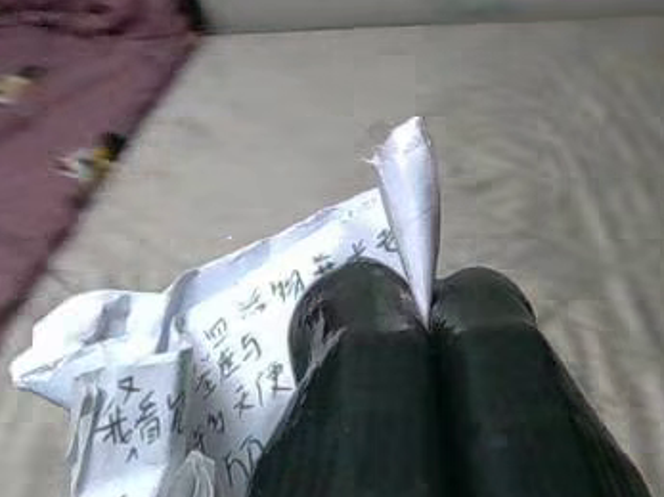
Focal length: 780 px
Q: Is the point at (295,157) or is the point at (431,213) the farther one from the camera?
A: the point at (295,157)
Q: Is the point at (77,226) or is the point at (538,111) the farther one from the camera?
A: the point at (538,111)
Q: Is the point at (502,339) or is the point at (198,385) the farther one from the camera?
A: the point at (198,385)
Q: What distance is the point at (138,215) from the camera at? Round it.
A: about 35 in
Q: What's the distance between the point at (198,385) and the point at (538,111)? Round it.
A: about 38 in
